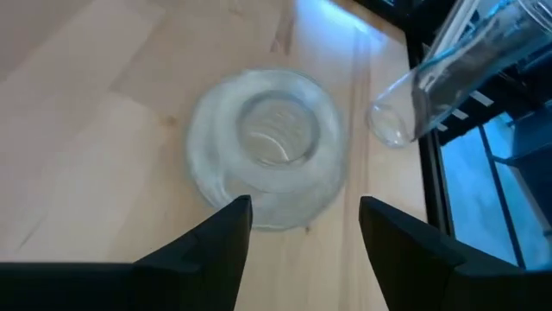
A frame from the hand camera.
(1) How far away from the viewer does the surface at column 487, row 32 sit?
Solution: I'd estimate 21.0 centimeters.
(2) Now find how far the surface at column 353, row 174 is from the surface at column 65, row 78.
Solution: Straight line: 22.3 centimeters.
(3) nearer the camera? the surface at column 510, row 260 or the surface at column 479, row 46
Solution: Pretty sure it's the surface at column 479, row 46.
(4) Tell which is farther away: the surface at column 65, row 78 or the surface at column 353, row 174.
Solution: I'd go with the surface at column 353, row 174.
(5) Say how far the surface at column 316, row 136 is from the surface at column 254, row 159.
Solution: Somewhere around 6.6 centimeters.
